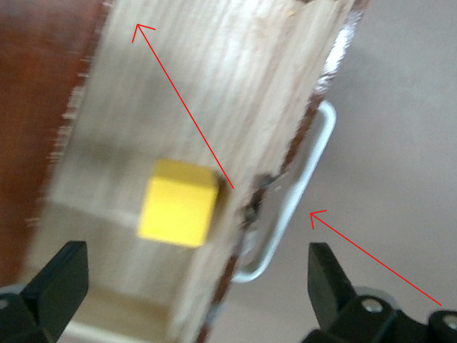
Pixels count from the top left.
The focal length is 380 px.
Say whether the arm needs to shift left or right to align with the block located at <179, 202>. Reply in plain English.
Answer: With the gripper as reference, the block located at <179, 202> sits to the left.
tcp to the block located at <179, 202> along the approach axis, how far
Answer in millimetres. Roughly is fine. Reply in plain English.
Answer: The approach-axis offset between the TCP and the block located at <179, 202> is 123 millimetres.
